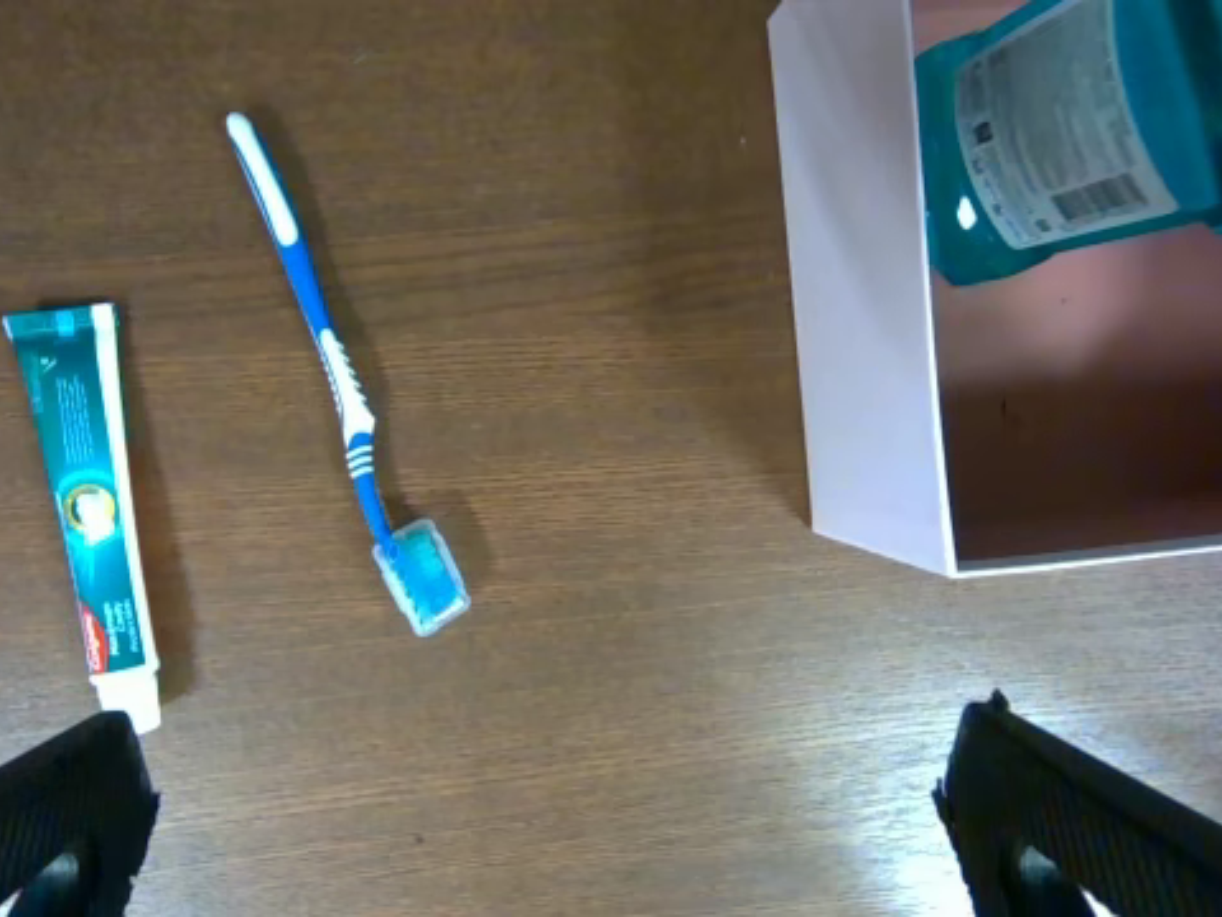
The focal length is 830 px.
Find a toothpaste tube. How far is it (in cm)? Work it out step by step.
Pixel: (62, 340)
Edges: (58, 308), (159, 724)
Size in the image = √((159 − 58)² + (724 − 308)²) = 428 px
True size ≈ 14.5 cm
Distance from the camera = focal length × true size ÷ size in the image = 830 × 14.5 ÷ 428 = 28.1 cm
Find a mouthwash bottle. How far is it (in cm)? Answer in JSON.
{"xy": [1131, 115], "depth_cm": 18.4}
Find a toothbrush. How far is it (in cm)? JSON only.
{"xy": [408, 551], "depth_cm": 29.0}
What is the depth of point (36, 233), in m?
0.282
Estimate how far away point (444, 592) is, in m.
0.291
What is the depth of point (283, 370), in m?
0.291
